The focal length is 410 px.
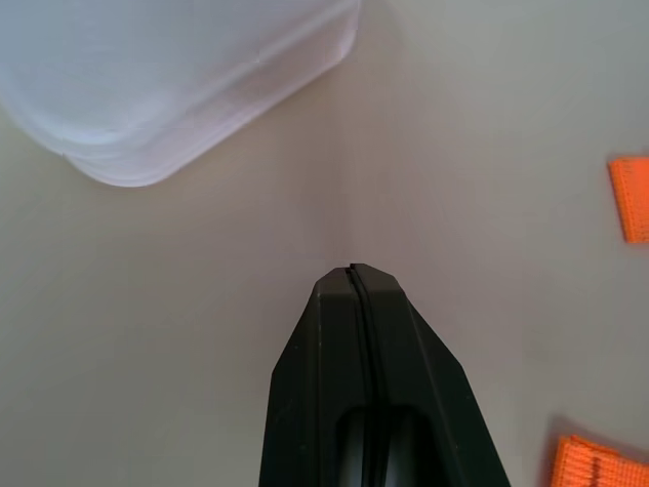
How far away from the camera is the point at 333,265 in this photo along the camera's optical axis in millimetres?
105

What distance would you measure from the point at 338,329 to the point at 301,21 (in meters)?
0.080

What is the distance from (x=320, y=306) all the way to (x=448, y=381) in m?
0.025

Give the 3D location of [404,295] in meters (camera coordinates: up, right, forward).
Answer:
(-0.009, 0.014, 0.073)

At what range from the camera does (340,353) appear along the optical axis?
6.3cm

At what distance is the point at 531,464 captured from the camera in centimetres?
10.1

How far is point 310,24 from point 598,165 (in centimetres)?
9.9

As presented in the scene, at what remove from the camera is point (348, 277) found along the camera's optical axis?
0.283 feet

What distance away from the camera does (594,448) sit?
4.01 inches

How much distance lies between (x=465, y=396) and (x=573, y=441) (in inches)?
2.59

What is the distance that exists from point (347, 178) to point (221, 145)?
3.5cm

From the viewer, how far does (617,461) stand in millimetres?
101

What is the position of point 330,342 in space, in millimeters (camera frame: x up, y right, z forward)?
(-16, 1, 65)

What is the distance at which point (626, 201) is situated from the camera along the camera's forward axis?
0.408 feet

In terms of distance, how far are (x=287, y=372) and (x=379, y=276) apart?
28 millimetres

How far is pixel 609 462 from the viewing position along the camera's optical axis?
10.0 centimetres

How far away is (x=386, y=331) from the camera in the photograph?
0.215ft

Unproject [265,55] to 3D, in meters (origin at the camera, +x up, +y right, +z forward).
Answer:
(0.047, -0.015, 0.101)
